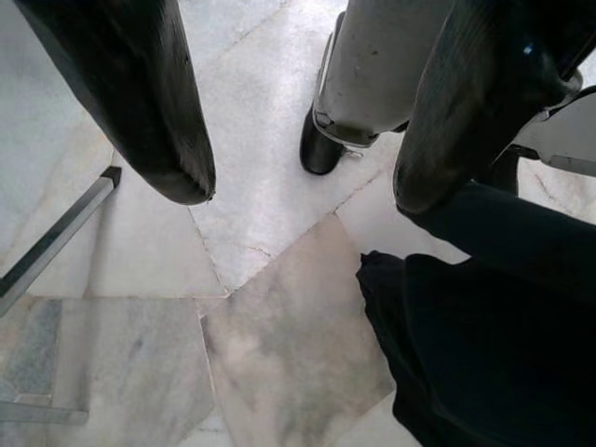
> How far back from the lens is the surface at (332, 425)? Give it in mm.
about 638 mm
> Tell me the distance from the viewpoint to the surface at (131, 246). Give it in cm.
about 62.6 cm
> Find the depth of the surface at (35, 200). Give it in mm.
about 623 mm
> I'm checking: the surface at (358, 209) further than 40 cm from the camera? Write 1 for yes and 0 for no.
1
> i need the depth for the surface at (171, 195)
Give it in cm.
about 8.6 cm
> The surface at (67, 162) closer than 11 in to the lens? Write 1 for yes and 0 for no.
0
